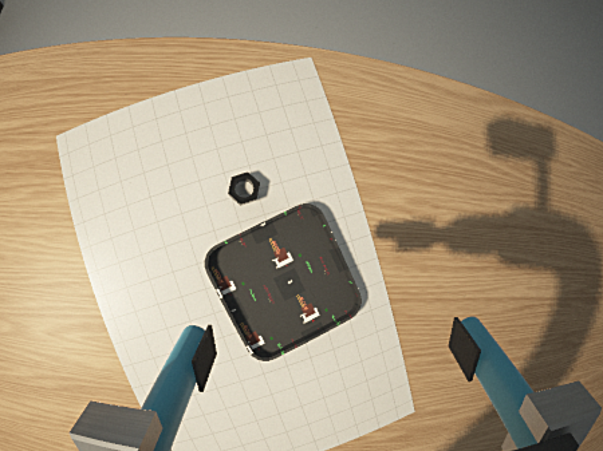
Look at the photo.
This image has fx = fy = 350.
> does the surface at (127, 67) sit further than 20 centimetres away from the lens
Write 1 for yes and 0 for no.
1
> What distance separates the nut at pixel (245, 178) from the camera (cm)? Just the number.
29.6
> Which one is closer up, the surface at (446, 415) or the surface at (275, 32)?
surface at (446, 415)
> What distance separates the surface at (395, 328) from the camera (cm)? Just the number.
33.1
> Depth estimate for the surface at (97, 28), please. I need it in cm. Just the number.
99.7
